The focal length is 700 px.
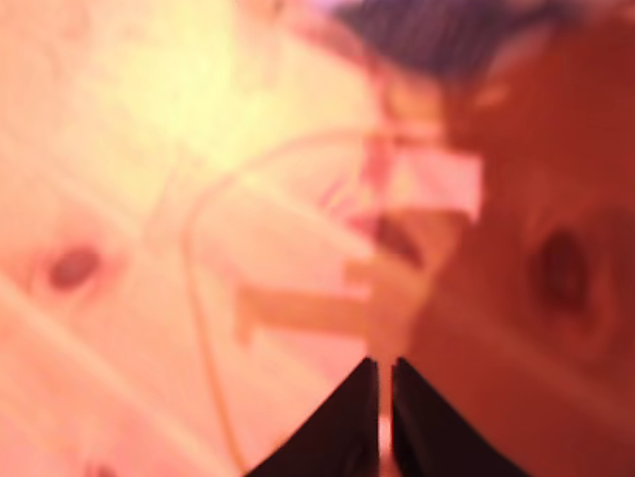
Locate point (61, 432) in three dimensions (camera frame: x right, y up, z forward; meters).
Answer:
(-0.101, -0.077, 0.291)

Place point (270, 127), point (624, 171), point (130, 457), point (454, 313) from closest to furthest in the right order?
1. point (624, 171)
2. point (454, 313)
3. point (270, 127)
4. point (130, 457)

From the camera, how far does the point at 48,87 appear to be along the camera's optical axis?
0.300 metres

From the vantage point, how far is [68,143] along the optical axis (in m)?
0.294

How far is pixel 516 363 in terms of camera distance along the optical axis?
20.5cm

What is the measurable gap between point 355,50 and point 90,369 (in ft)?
0.527

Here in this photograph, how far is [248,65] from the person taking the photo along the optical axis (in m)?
0.253

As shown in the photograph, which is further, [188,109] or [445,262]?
[188,109]

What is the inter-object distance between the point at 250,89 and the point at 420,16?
67 mm

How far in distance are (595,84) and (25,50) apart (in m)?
0.232

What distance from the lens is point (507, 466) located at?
0.089 metres

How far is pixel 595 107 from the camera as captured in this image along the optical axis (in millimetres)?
196

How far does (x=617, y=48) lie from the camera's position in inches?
7.61

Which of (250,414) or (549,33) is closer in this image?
(549,33)

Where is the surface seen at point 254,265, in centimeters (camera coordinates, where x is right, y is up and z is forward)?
(-2.2, -1.0, 25.1)

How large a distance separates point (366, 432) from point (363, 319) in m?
0.126

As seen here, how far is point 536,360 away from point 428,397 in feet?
0.336

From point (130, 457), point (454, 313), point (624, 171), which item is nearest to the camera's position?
point (624, 171)

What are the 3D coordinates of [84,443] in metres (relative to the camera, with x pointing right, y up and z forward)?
(-0.090, -0.080, 0.285)

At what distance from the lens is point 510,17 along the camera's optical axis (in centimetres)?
20.8

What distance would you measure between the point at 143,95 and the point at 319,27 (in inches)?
3.09

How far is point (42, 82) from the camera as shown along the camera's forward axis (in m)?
0.301
